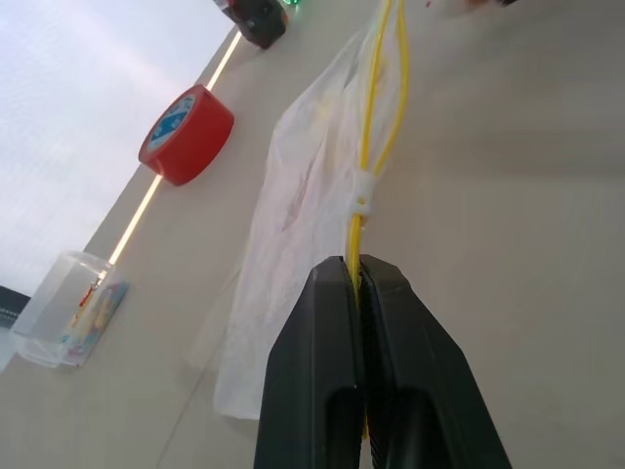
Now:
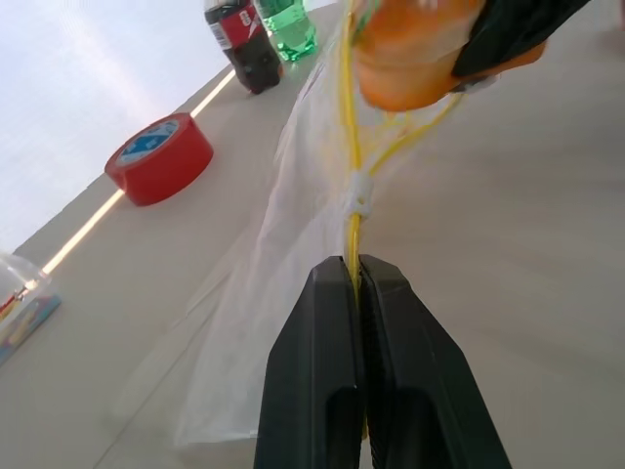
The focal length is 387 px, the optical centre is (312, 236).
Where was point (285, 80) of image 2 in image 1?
[291, 26]
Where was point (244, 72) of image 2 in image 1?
[248, 28]
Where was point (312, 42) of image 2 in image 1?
out of view
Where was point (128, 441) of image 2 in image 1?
[201, 395]
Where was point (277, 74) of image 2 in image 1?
[282, 22]
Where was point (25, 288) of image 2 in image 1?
[99, 279]
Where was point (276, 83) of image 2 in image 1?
[283, 32]
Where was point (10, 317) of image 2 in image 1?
[90, 305]
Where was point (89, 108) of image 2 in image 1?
[116, 101]
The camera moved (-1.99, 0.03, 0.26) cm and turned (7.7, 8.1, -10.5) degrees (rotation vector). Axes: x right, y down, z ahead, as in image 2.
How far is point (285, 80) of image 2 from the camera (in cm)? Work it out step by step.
Match in image 1: (291, 26)
Lens distortion: small
With the camera's turn undone = (291, 26) rotated by (-7.7, -8.1, 10.5) degrees = (271, 82)
Shift in x = 271 - 285 = -14 px
Pixels from centre = 271 - 312 = -41 px
Depth = (focal length × move right - pixels from centre × move ahead) / shift = (387 × (-1.99) - (-41) × 0.26) / (-14) = (-770.13 - (-10.66)) / (-14) = -759.47 / (-14) = 54.2 cm
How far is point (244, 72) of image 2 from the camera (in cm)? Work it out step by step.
Match in image 1: (248, 28)
Lens distortion: small
With the camera's turn undone = (248, 28) rotated by (-7.7, -8.1, 10.5) degrees = (230, 74)
Shift in x = 230 - 244 = -14 px
Pixels from centre = 230 - 312 = -82 px
Depth = (focal length × move right - pixels from centre × move ahead) / shift = (387 × (-1.99) - (-82) × 0.26) / (-14) = (-770.13 - (-21.32)) / (-14) = -748.81 / (-14) = 53.5 cm
